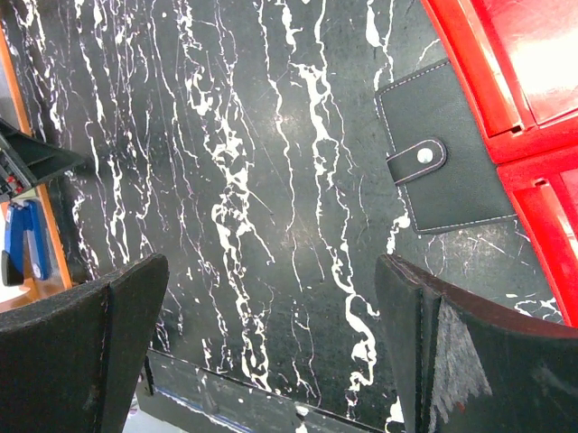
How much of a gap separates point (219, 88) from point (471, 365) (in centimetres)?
32.4

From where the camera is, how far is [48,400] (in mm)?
72

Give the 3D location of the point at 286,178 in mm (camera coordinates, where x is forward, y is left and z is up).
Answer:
(318, 3, 37)

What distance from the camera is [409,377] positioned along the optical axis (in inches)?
4.38

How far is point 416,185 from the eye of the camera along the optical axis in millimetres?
238

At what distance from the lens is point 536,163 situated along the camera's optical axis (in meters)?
0.17

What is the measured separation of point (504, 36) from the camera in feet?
0.67

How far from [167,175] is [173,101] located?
84 mm

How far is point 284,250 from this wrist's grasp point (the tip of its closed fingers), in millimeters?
190

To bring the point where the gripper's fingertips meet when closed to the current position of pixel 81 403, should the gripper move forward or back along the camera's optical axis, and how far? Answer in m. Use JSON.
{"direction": "back", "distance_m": 0.066}

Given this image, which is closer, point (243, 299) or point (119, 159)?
point (243, 299)

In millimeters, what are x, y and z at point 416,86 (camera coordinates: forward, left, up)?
(223, -80, 84)

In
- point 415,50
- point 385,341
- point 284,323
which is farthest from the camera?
point 284,323

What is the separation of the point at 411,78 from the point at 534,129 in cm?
8.2

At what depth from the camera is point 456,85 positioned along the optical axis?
0.686 ft

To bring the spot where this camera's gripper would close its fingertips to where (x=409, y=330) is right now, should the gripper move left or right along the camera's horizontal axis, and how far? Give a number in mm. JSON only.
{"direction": "right", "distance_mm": 45}

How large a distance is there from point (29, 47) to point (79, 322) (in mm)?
619

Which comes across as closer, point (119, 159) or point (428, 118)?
point (428, 118)

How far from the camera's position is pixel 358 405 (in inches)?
13.09

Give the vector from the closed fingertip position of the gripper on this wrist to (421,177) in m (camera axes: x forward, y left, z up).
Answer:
(0.085, -0.095, 0.045)

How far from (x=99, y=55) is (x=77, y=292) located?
43.4 cm

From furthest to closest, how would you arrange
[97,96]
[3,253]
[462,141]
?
[3,253] → [97,96] → [462,141]

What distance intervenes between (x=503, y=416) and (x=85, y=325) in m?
0.09

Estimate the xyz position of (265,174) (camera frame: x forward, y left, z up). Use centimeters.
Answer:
(33.1, 2.3, 4.2)

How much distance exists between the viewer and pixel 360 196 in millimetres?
283

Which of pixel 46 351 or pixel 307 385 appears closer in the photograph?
pixel 46 351

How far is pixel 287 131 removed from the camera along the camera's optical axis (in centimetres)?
30.7
